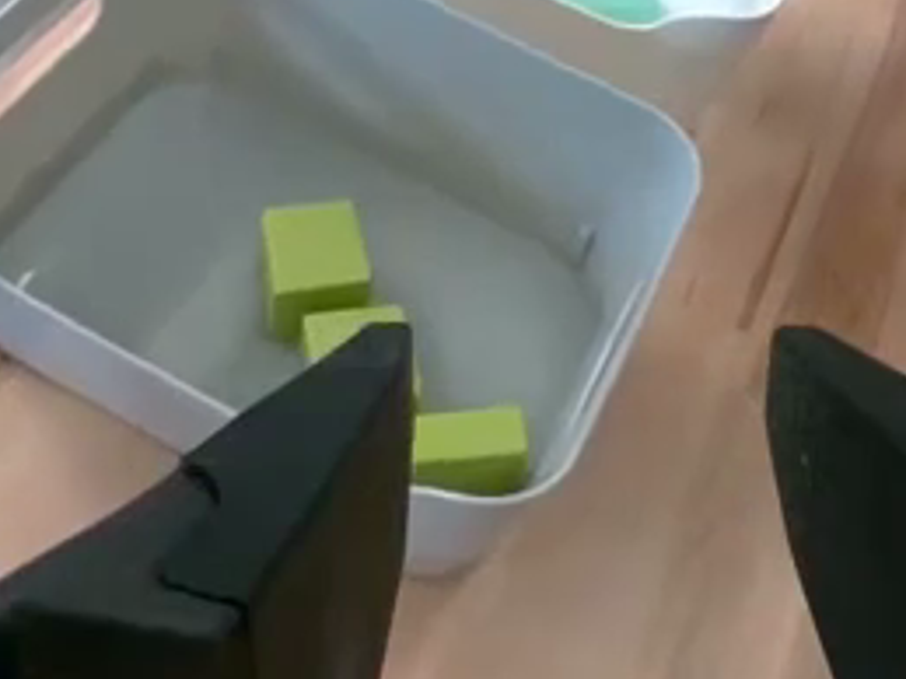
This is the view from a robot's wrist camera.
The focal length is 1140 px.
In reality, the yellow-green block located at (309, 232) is 32 mm wide.
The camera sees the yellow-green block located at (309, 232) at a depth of 352 mm.
